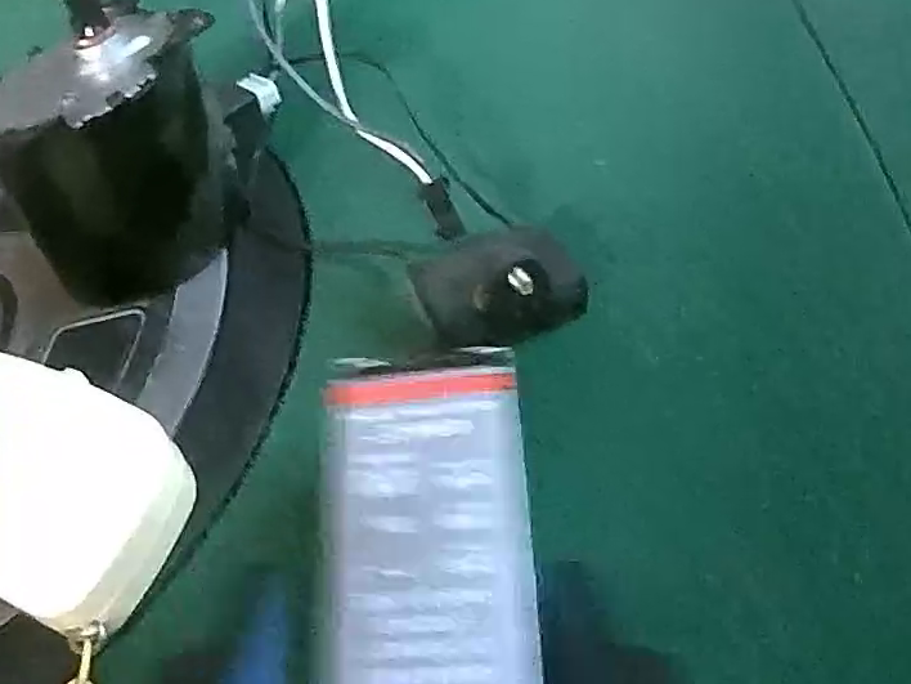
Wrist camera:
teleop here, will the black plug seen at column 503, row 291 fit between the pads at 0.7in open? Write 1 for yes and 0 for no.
0

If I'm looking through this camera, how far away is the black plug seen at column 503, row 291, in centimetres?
15.3cm

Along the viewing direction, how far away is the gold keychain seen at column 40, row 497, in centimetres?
13.5cm

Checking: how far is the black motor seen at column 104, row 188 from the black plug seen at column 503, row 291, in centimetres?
9.4cm

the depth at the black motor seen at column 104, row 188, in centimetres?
16.9cm

